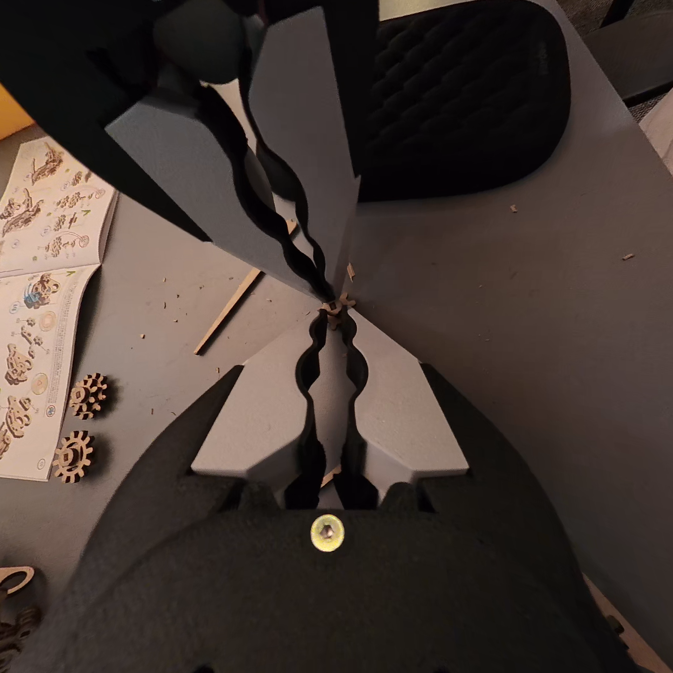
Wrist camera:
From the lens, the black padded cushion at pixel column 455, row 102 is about 0.16 m away.
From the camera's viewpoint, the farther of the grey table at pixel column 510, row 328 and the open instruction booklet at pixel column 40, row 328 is the open instruction booklet.
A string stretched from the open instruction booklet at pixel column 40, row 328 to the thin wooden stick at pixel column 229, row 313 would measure 0.15 m.
